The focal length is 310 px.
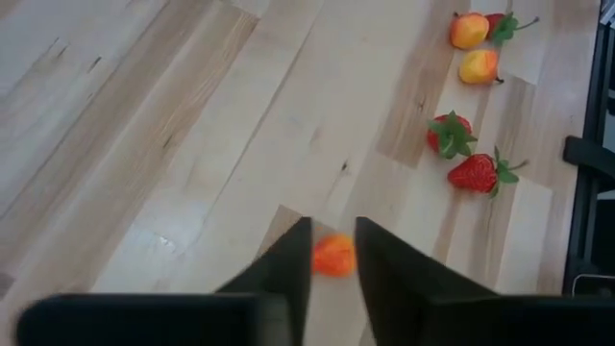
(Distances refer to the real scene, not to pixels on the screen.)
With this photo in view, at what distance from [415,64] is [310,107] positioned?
0.111 metres

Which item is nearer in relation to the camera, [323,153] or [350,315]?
[350,315]

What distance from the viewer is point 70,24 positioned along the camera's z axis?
0.251 m

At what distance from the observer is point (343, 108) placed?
26.4 centimetres

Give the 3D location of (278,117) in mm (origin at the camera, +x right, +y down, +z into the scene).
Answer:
(-25, -47, 253)

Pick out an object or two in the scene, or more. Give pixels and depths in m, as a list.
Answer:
- small orange-red fruit [334,257]: 0.203 m

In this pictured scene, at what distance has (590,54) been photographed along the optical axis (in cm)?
32.4

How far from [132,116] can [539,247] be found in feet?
1.117

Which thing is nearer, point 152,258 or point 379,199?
point 152,258

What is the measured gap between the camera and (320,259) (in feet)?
0.662

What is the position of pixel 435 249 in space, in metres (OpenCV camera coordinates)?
(0.098, 0.057, 0.240)

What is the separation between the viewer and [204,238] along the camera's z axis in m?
0.218

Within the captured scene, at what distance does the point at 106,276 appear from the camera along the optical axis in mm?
203

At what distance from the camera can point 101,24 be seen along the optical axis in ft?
0.837

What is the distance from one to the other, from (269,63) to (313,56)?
0.040 metres

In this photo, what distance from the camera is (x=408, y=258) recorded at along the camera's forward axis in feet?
0.240

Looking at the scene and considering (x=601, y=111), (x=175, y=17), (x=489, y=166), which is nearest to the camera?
(x=489, y=166)

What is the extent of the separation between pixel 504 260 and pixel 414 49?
201 millimetres
